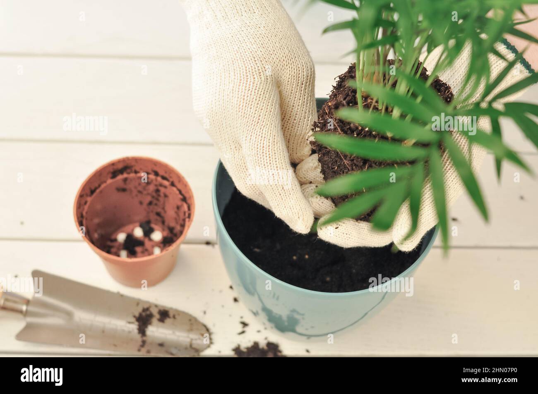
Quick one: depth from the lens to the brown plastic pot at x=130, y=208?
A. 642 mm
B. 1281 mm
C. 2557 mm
A
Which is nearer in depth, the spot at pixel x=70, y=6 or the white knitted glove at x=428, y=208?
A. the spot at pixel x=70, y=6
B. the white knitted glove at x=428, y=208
B
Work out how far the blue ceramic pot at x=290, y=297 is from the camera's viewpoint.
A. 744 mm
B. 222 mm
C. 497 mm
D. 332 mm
C
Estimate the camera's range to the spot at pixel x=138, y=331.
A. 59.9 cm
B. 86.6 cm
A
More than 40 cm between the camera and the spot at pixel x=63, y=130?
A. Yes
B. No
A
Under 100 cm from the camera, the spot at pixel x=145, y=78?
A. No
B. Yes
B
